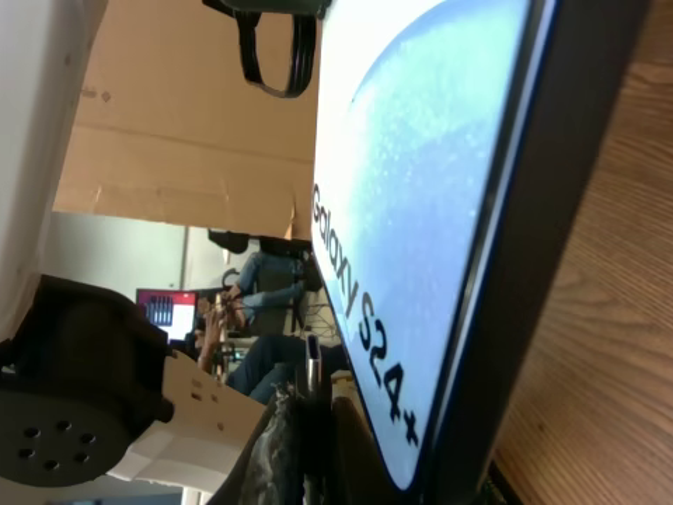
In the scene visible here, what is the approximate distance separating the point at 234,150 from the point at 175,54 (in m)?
0.221

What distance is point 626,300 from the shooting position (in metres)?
0.337

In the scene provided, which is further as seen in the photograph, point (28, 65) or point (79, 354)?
point (79, 354)

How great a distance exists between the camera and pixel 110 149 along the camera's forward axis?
922mm

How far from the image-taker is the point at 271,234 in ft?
3.266

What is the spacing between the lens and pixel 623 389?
332mm

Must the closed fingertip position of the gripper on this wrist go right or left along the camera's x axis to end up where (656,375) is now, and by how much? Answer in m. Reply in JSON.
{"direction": "right", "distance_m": 0.219}

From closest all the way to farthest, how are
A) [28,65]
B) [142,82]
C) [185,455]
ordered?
[28,65] < [185,455] < [142,82]

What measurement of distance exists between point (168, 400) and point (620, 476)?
0.316 metres

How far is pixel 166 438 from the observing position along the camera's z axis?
25.5 cm

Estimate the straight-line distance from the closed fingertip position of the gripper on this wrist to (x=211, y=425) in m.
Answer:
0.211

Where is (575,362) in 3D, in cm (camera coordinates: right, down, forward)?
(19.5, 9.0, 37.3)

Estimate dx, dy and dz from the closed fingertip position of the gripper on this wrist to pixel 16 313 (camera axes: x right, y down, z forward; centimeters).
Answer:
(-14.1, -0.7, 10.4)

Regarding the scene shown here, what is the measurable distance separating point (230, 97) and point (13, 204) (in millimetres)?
818

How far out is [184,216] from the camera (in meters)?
0.967

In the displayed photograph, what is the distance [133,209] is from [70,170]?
0.146 metres

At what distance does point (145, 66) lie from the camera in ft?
2.957

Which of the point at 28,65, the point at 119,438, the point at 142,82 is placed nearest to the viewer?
the point at 28,65

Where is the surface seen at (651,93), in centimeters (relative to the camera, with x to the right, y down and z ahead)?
(22.8, -11.5, 33.1)

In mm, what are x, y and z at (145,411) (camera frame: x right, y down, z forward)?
(-102, 85, 239)

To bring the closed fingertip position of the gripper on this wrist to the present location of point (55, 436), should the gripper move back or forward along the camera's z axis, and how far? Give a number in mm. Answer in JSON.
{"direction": "forward", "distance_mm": 117}

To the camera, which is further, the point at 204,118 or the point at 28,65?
the point at 204,118

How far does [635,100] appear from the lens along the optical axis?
34.3 cm

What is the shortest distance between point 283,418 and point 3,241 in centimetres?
16.5

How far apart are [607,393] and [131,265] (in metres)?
4.270

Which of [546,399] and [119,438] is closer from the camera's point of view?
[119,438]

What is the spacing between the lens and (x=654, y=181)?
32.4cm
